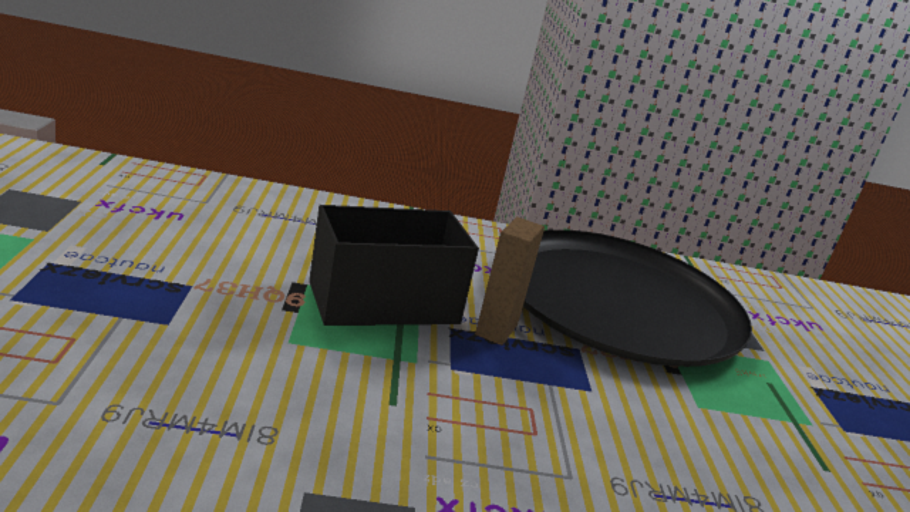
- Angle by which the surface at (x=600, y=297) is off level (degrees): 0 degrees
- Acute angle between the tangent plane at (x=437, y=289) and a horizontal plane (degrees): 90 degrees
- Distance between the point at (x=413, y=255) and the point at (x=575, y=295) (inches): 7.9 inches
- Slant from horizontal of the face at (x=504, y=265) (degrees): 90 degrees
